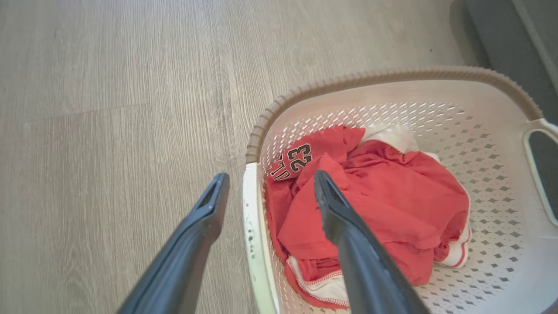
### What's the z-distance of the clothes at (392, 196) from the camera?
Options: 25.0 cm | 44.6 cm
25.0 cm

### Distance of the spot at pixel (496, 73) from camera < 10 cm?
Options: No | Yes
No

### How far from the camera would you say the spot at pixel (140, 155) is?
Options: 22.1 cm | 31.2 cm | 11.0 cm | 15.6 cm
31.2 cm

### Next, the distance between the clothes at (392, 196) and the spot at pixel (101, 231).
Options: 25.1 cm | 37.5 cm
37.5 cm

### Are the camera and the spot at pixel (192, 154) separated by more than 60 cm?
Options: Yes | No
No

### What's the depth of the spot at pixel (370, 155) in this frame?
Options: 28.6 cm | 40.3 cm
28.6 cm

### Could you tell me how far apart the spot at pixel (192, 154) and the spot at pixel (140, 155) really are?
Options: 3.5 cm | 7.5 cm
7.5 cm

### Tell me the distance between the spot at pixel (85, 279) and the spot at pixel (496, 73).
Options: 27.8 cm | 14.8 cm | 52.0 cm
52.0 cm

